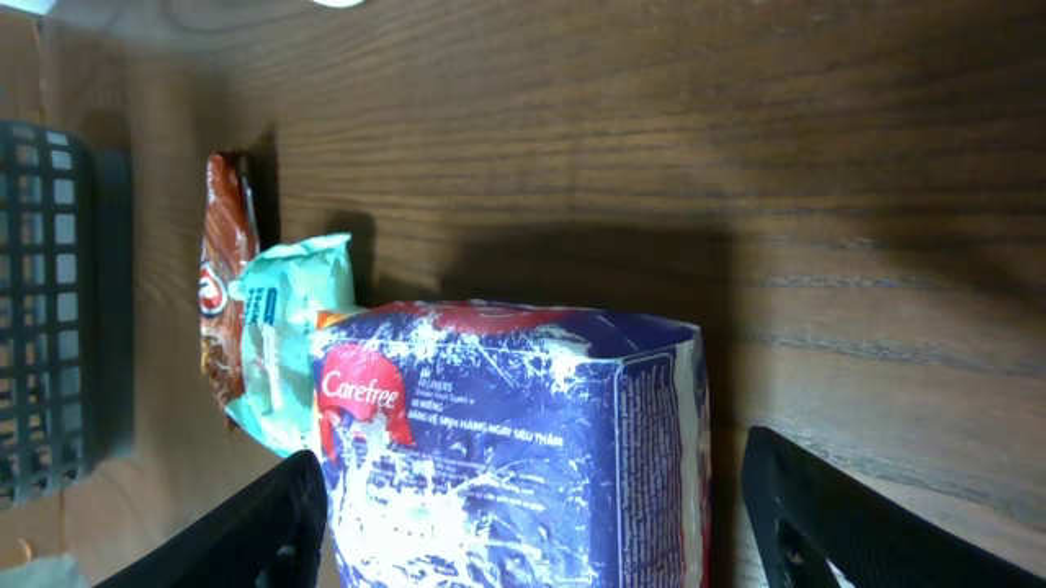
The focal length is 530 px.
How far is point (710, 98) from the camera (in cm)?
15.5
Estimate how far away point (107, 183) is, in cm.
50.4
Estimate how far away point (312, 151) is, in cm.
29.7
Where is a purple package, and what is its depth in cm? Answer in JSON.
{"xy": [514, 448], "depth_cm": 13.2}
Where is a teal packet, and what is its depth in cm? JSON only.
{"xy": [291, 285], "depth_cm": 25.2}
